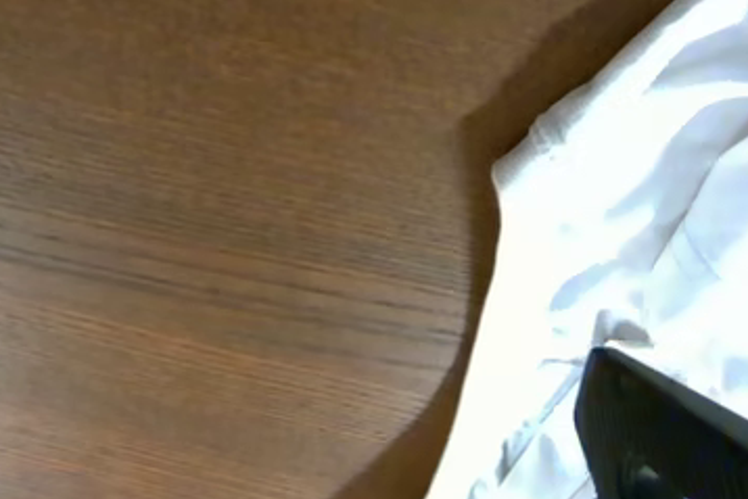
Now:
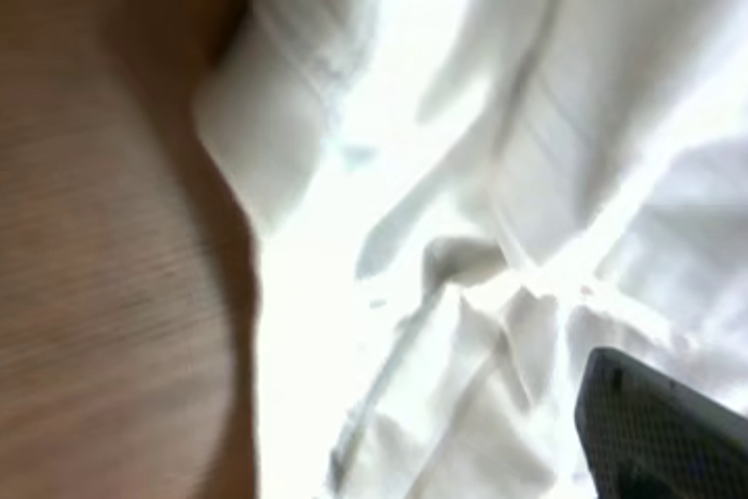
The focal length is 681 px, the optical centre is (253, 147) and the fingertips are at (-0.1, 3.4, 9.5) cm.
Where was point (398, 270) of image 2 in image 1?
[575, 313]
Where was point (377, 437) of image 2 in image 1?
[536, 451]
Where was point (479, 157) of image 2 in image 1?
[642, 266]
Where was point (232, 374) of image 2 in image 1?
[459, 342]
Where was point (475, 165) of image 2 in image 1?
[639, 270]
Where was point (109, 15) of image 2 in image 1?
[462, 126]
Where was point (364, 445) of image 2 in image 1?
[525, 453]
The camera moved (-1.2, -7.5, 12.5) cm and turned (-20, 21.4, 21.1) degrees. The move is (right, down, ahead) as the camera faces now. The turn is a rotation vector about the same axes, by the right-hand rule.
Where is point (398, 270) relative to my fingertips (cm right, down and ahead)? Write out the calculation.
Match in image 1: (575, 313)
Lens distortion: small
Without the rotation = (575, 313) rotated by (20, -21.4, -21.1) degrees = (294, 0)
Shift in y = 0 - 270 = -270 px
Pixels from centre = 0 - 147 = -147 px
Depth = (focal length · move down - pixels from centre · move ahead) / shift = (681 · (-7.5) - (-147) · 12.5) / (-270) = (-5107.5 - (-1837.5)) / (-270) = -3270 / (-270) = 12.1 cm
Right of the camera = (x - centre x) · depth / focal length = (398 - 253) · 12.1 / 681 = 2.6 cm
Down from the camera = (y - centre y) · depth / focal length = (270 - 147) · 12.1 / 681 = 2.2 cm
From the fingertips = (right, down, depth) - fingertips = (2.6, 2.2, 12.1) - (-0.1, 3.4, 9.5) = (2.7, -1.2, 2.6) cm
Between the fingers? no
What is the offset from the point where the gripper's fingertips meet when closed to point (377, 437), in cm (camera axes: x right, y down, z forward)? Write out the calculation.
Match in image 1: (536, 451)
Lens distortion: small
Without the rotation = (536, 451) rotated by (20, -21.4, -21.1) degrees = (296, 125)
Shift in y = 125 - 437 = -312 px
Pixels from centre = 125 - 147 = -22 px
Depth = (focal length · move down - pixels from centre · move ahead) / shift = (681 · (-7.5) - (-22) · 12.5) / (-312) = (-5107.5 - (-275)) / (-312) = -4832.5 / (-312) = 15.5 cm
Right of the camera = (x - centre x) · depth / focal length = (377 - 253) · 15.5 / 681 = 2.8 cm
Down from the camera = (y - centre y) · depth / focal length = (437 - 147) · 15.5 / 681 = 6.6 cm
From the fingertips = (right, down, depth) - fingertips = (2.8, 6.6, 15.5) - (-0.1, 3.4, 9.5) = (2.9, 3.2, 6.0) cm
Between the fingers? no
